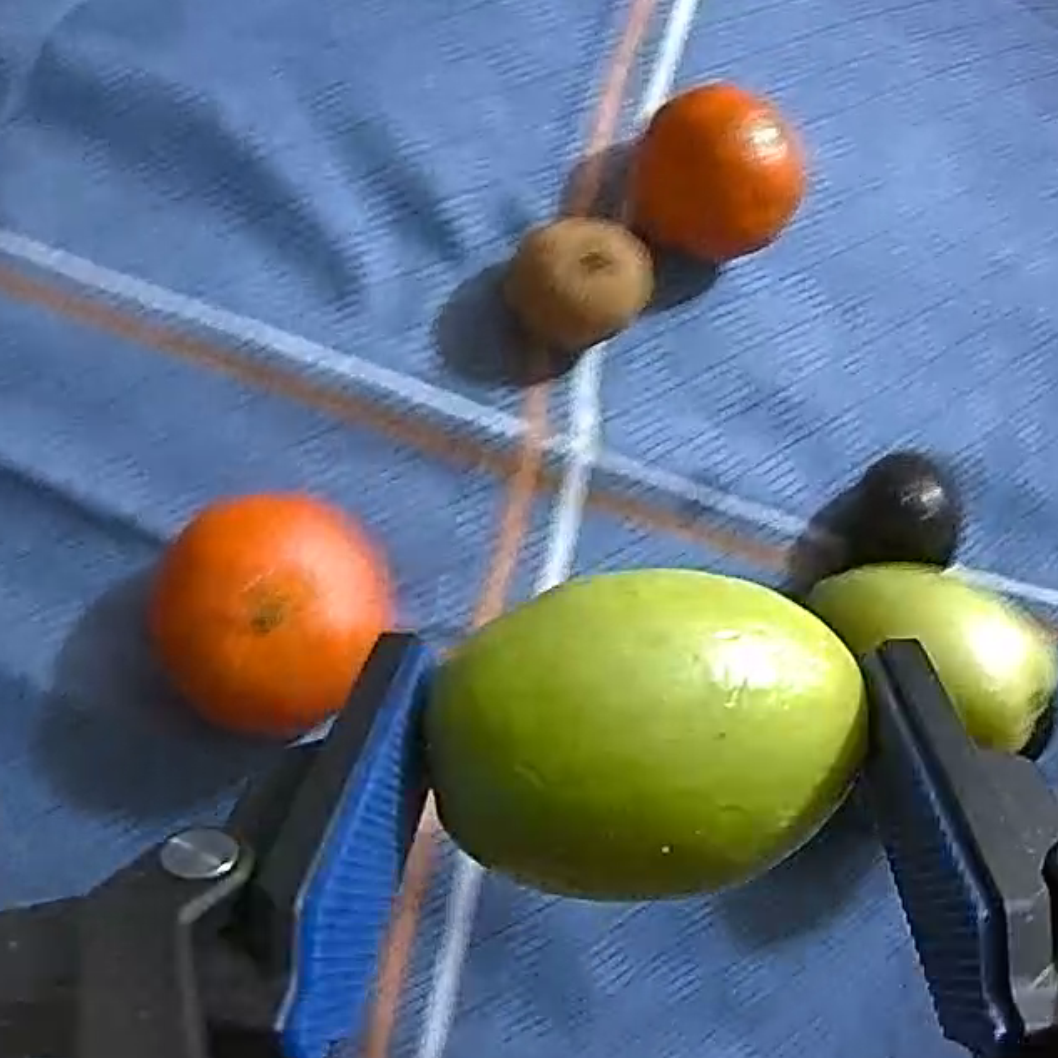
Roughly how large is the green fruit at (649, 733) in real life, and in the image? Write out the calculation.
Actual size: about 4.6 cm
Edge pixels: (428, 745), (864, 723)
Size in pixels = sqrt((864 - 428)^2 + (745 - 723)^2) = 437 px
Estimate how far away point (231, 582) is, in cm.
14.7
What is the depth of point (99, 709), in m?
0.158
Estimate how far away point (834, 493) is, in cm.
21.7
